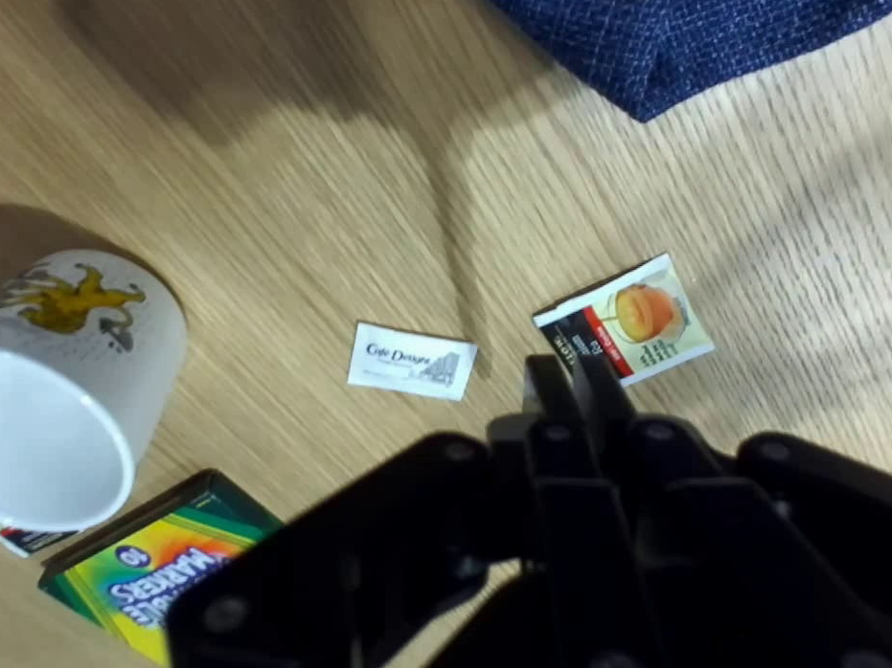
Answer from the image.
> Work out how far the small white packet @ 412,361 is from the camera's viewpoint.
Roughly 33.2 cm
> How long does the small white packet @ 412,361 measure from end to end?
Roughly 5.8 cm
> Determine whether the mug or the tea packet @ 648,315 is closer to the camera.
The mug
